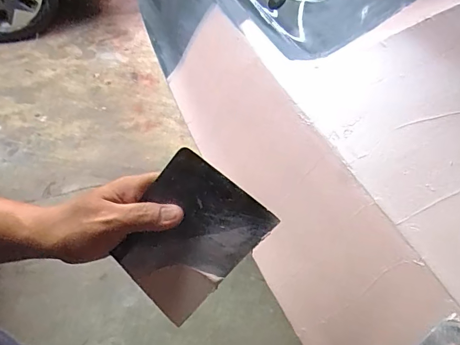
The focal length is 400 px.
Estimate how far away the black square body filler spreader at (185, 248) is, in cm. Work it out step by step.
Endpoints: (232, 181), (138, 286)
Actual span ≈ 12.0 cm
Span in the image = √((232 - 138)² + (286 - 181)²) = 141 px
Distance = focal length · actual span / span in the image = 400 · 12.0 / 141 = 34.0 cm
